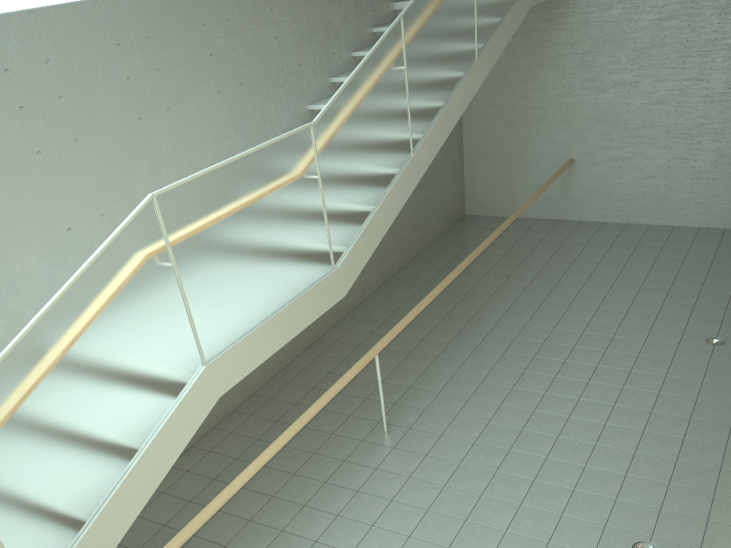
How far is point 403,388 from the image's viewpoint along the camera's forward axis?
677 centimetres

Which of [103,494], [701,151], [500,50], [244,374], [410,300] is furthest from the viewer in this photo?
[701,151]

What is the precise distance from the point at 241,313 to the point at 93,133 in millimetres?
1895

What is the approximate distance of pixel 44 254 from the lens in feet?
16.3

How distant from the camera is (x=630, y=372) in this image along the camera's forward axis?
6531 mm

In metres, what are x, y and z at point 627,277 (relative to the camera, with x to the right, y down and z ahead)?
(3.20, 0.06, 8.54)

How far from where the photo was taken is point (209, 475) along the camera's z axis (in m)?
5.78

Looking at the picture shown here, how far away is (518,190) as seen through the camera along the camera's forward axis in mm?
10899

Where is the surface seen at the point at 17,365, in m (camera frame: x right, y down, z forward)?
(-1.58, 0.41, 3.09)

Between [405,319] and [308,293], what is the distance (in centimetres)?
145

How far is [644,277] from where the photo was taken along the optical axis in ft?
27.8

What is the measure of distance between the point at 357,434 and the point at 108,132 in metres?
3.08

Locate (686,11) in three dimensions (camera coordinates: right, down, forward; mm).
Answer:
(3792, -2958, 9140)

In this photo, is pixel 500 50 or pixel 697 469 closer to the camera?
pixel 697 469

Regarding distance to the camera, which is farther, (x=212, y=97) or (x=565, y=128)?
(x=565, y=128)

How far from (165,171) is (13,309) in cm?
176

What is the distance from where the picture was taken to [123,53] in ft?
18.3

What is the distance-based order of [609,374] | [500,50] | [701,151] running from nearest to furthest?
[609,374]
[500,50]
[701,151]

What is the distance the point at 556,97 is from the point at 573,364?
15.3 ft

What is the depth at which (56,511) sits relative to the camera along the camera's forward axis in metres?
3.24

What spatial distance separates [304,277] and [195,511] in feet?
7.07

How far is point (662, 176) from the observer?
9.81 m
